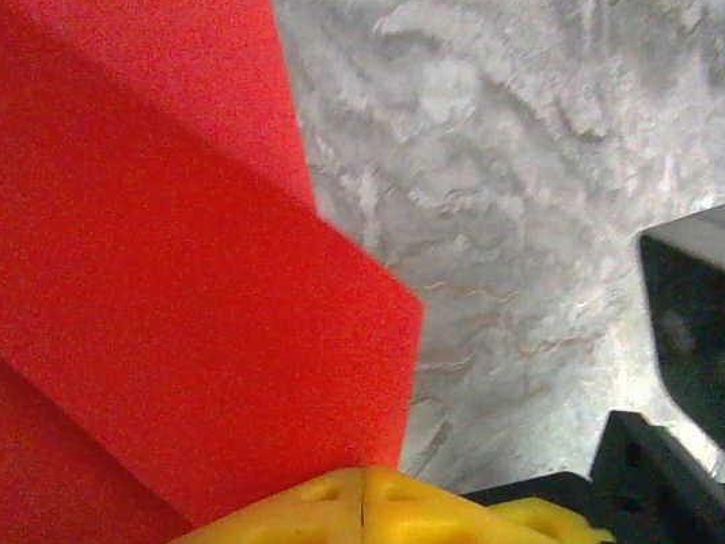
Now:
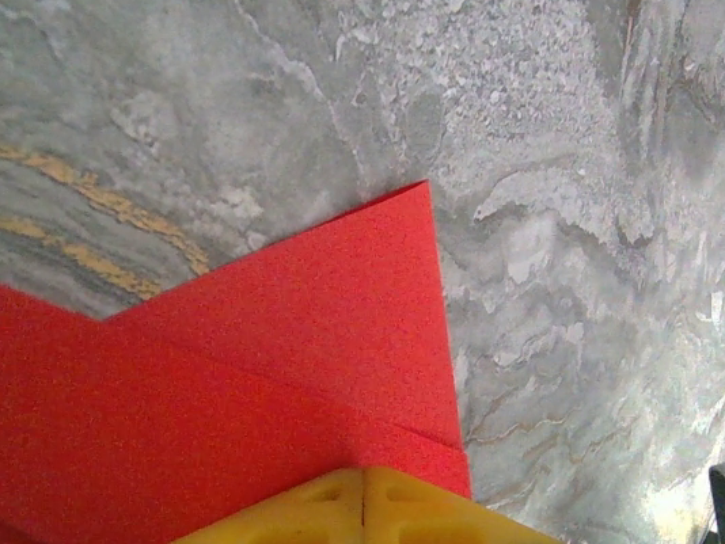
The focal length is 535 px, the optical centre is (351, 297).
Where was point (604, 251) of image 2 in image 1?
[544, 130]
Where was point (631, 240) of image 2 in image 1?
[578, 131]
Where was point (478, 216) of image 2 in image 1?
[380, 29]
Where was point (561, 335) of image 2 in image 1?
[495, 203]
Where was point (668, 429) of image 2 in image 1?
[642, 363]
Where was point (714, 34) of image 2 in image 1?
out of view
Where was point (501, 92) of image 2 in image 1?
out of view
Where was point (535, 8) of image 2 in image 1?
out of view
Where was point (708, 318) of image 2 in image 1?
hidden
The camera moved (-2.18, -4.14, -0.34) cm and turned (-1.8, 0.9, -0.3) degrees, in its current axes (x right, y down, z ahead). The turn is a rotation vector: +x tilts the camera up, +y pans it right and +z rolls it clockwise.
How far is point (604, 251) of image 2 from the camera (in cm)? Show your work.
In image 1: (544, 130)
Lens distortion: small
Corrected for the turn = (544, 130) rotated by (1.8, -0.9, 0.3) degrees = (537, 113)
Parallax in y = 113 - 251 = -138 px
Pixels from centre = 113 - 297 = -184 px
Depth = (focal length * move down - pixels from centre * move ahead) / parallax = (535 * (-4.14) - (-184) * (-0.34)) / (-138) = (-2214.9 - 62.56) / (-138) = -2277.46 / (-138) = 16.5 cm
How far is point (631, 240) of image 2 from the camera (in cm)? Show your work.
In image 1: (578, 131)
Lens distortion: small
Corrected for the turn = (578, 131) rotated by (1.8, -0.9, 0.3) degrees = (571, 115)
Parallax in y = 115 - 240 = -125 px
Pixels from centre = 115 - 297 = -182 px
Depth = (focal length * move down - pixels from centre * move ahead) / parallax = (535 * (-4.14) - (-182) * (-0.34)) / (-125) = (-2214.9 - 61.88) / (-125) = -2276.78 / (-125) = 18.2 cm
